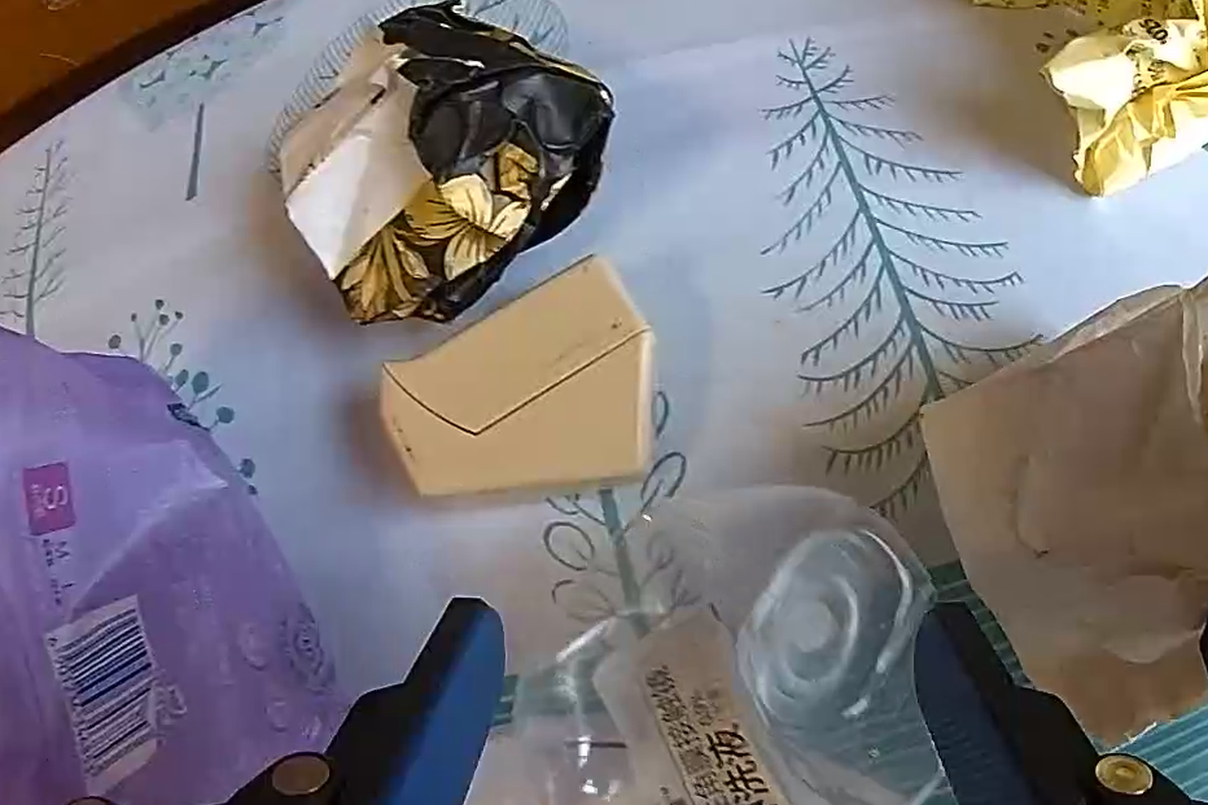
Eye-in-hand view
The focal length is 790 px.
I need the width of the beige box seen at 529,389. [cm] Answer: 4.2
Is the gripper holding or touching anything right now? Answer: Its fingers are open on either side of the clear plastic item, but it's hard to tell whether they are touching it.
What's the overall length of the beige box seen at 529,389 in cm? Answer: 5.9
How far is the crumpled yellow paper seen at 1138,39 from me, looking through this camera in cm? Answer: 15.8
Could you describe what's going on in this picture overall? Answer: A gripper with two blue-and-black fingers reaches over a pale surface printed with teal trees and plants. Scattered on it are crumpled packaging, a small tan box-like object, a purple plastic bag with a barcode, a clear plastic item with a printed label and a brown papery piece. It looks like an assortment of used packaging.
